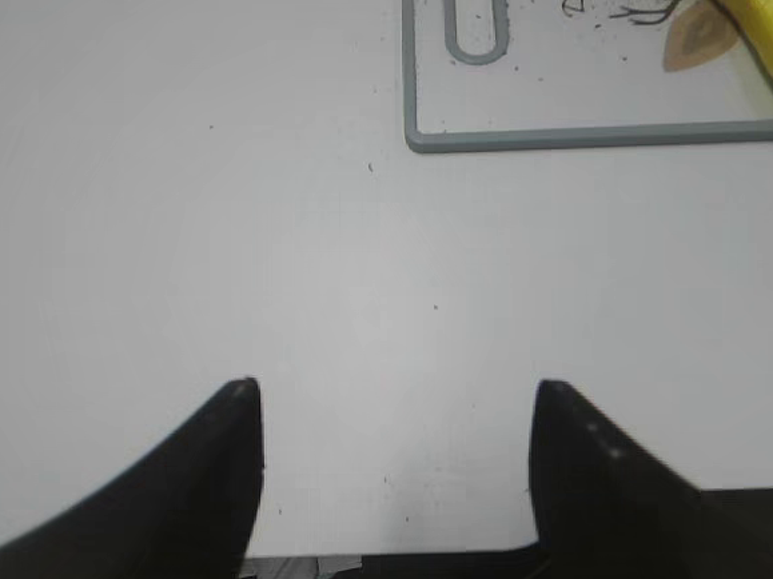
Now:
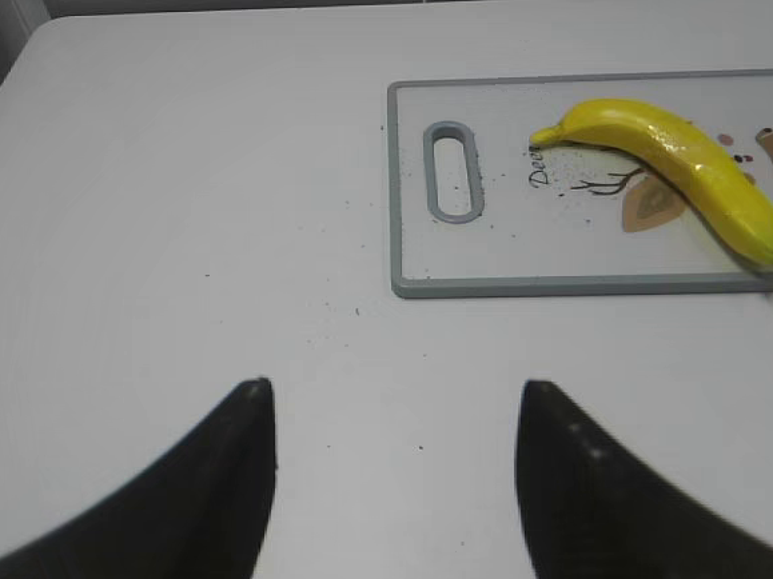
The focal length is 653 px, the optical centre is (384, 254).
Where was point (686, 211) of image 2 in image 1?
[738, 44]
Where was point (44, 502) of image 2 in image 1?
[78, 367]
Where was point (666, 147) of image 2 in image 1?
out of view
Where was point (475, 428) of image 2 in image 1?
[490, 295]
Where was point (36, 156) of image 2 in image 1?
out of view
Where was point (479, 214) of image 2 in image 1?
[504, 52]
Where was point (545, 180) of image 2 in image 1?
[580, 7]
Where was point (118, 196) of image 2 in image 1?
[102, 34]
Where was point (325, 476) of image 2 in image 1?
[342, 343]
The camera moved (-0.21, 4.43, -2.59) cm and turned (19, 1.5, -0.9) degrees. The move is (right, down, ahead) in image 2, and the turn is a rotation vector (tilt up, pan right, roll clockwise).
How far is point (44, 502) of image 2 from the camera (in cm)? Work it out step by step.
Match in image 1: (78, 367)
Lens distortion: small
Corrected for the turn = (78, 367) rotated by (-19, -1.5, 0.9) degrees = (13, 611)
Shift in y = 611 - 502 = 109 px
Pixels from centre = 611 - 254 = 357 px
Depth = (focal length * move down - pixels from centre * move ahead) / shift = (653 * 4.43 - 357 * (-2.59)) / 109 = (2892.79 - (-924.63)) / 109 = 3817.42 / 109 = 35.0 cm
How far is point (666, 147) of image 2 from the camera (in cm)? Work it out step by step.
Match in image 1: out of view, so can't triangulate
Depth ~ 45.8 cm
